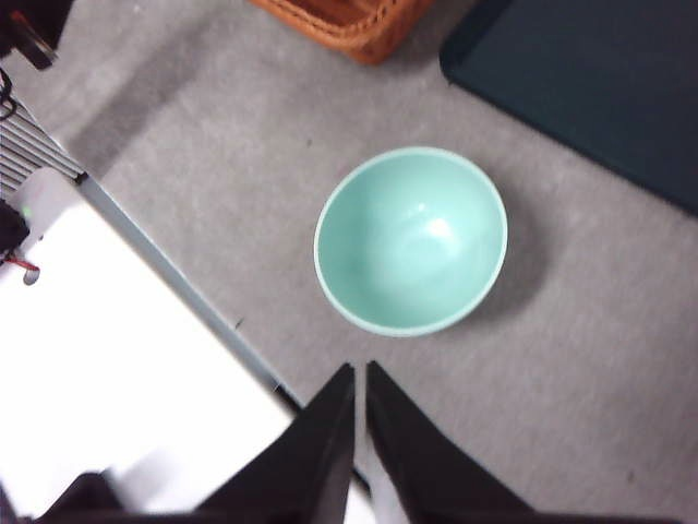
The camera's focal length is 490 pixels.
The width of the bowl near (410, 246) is 4.9 inches.
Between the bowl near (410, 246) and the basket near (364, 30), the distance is 6.2 inches.
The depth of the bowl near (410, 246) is 14.0 inches.
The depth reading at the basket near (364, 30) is 13.9 inches.
